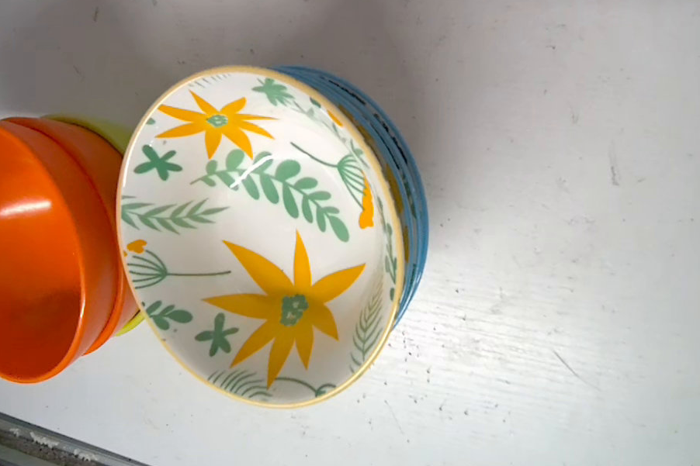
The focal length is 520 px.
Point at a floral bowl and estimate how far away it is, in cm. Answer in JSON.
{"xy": [258, 217], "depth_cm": 24.3}
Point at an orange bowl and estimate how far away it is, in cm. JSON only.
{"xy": [25, 288], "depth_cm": 28.9}
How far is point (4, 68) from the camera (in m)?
0.338
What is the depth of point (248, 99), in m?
0.200
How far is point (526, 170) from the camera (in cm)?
24.3
